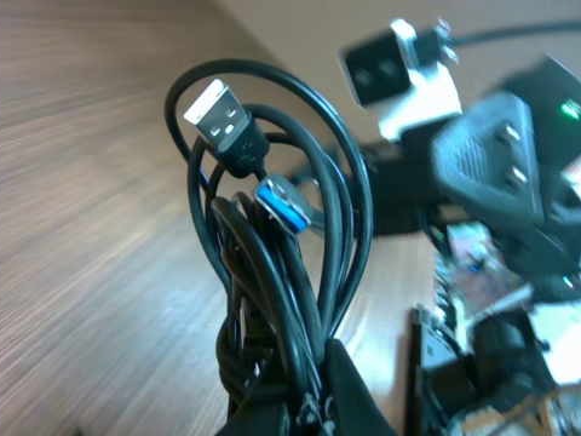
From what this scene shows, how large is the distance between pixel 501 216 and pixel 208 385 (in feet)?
0.858

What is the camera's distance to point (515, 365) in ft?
1.237

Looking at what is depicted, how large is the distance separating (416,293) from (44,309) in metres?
0.528

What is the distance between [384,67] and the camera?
0.781ft

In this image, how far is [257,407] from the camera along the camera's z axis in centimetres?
6.1

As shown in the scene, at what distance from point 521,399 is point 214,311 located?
320 mm

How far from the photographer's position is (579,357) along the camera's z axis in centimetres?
35.7

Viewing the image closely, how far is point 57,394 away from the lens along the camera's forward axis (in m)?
0.259

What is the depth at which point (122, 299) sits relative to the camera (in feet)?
1.064

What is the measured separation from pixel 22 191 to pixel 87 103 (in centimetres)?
14.4

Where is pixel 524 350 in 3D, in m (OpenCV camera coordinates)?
(0.233, 0.132, 0.375)

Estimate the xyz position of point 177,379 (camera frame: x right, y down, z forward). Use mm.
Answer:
(-88, 127, 312)

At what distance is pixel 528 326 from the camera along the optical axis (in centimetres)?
38.9

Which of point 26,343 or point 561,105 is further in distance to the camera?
point 26,343

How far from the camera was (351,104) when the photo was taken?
33.96 inches

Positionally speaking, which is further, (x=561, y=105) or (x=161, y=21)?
(x=161, y=21)
